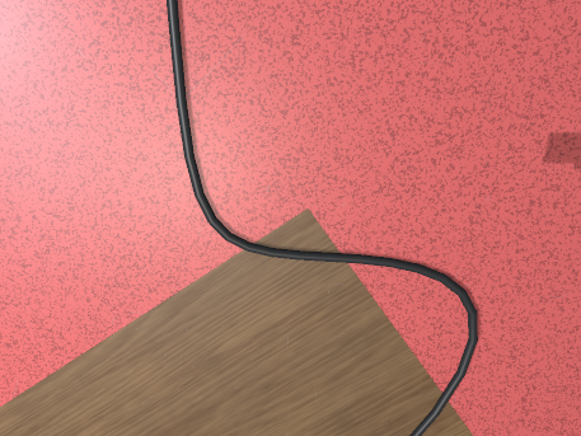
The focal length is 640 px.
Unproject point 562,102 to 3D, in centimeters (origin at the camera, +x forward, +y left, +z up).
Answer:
(36.9, -15.4, 6.6)

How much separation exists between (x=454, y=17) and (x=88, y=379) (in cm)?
32.5

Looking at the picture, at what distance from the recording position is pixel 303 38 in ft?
1.149

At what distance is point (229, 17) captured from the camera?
344 mm

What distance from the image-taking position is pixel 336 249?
398 millimetres

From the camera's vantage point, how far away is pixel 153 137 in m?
0.367

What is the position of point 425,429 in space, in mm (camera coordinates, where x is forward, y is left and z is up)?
(446, -93, -147)

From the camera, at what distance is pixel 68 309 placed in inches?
16.04

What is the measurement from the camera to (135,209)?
38.3 centimetres

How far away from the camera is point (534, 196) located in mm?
390

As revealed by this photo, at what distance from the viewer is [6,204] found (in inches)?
14.91

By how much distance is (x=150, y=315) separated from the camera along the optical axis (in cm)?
41.1

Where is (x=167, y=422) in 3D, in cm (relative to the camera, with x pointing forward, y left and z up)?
(44.4, 8.7, -14.5)
